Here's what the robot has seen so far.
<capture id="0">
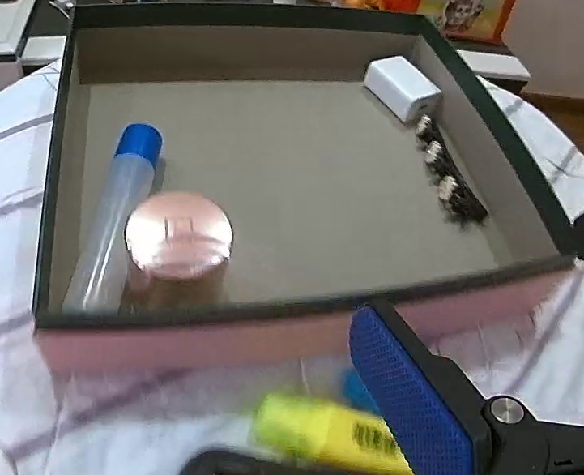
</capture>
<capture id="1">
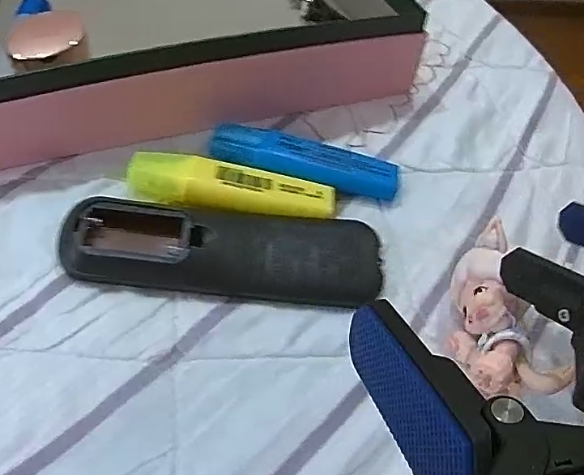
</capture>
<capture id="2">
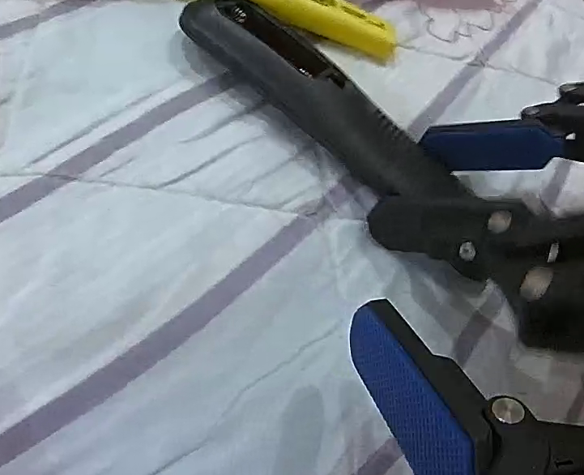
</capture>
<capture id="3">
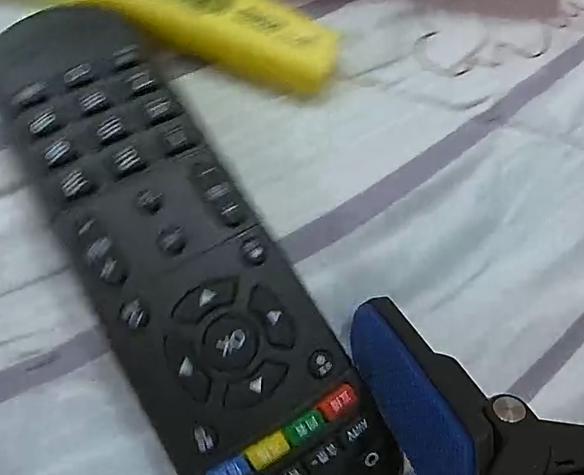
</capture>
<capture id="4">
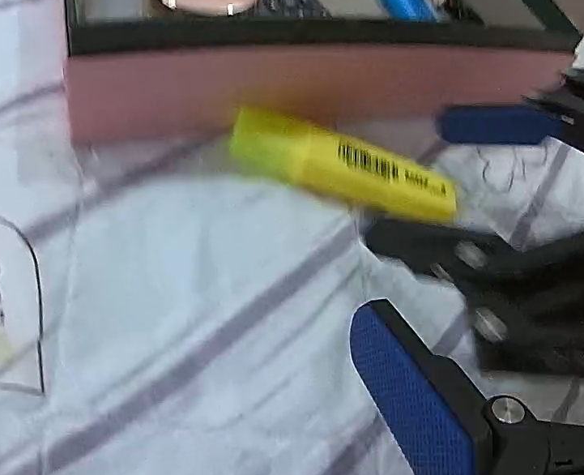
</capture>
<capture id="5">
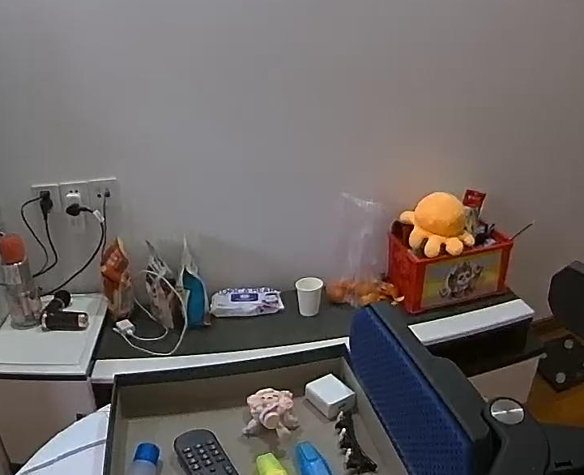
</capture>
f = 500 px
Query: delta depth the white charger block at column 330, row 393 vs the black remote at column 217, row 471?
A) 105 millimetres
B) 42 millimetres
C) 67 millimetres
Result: A
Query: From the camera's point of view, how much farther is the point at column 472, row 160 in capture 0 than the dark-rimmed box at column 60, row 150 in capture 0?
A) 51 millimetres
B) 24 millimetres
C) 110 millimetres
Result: C
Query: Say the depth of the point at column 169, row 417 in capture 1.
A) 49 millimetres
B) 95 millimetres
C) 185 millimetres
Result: C
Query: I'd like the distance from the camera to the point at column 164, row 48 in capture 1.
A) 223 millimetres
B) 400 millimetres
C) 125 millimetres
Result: A
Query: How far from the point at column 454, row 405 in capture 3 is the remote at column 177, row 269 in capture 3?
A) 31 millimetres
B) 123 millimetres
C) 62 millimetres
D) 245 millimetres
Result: C
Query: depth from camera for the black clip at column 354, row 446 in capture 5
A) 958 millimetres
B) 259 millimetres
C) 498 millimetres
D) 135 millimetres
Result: C
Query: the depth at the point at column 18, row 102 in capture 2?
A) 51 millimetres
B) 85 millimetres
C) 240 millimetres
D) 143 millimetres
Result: D
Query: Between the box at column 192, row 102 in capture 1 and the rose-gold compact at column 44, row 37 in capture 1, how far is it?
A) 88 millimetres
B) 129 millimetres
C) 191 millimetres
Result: A
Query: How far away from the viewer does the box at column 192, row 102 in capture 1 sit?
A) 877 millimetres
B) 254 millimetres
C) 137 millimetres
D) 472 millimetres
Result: B
